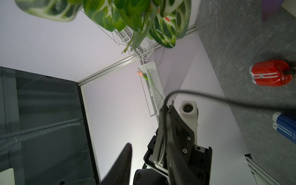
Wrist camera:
The gripper is lined up with the red shaver near 270,73 once it moves 10 inches right and 1 inch up.
The approach-axis offset between the TCP and the red shaver near 270,73 is 6 inches.
